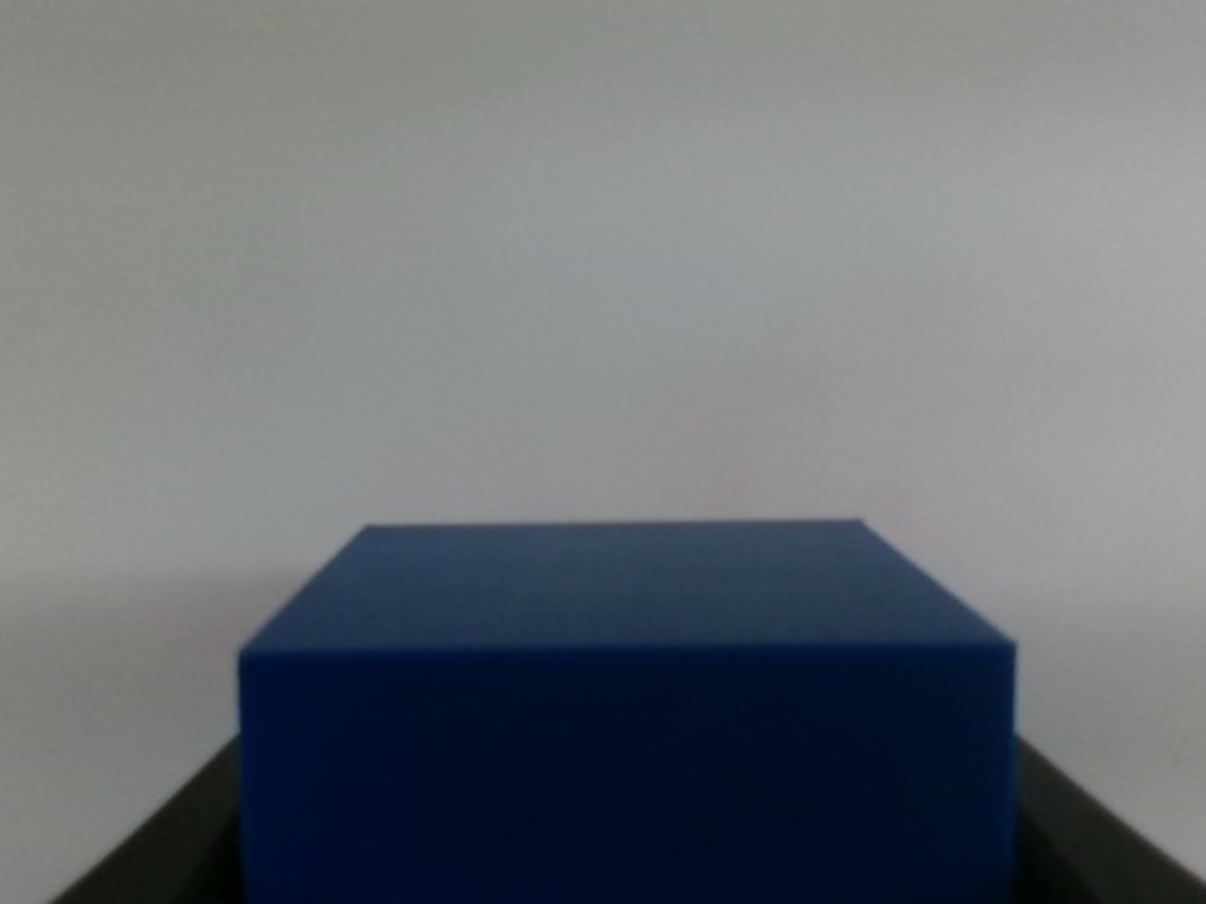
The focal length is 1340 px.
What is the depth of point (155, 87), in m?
0.189
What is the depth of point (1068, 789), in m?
0.098
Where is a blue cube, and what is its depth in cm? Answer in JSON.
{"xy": [629, 742], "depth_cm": 8.5}
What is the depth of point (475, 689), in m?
0.085
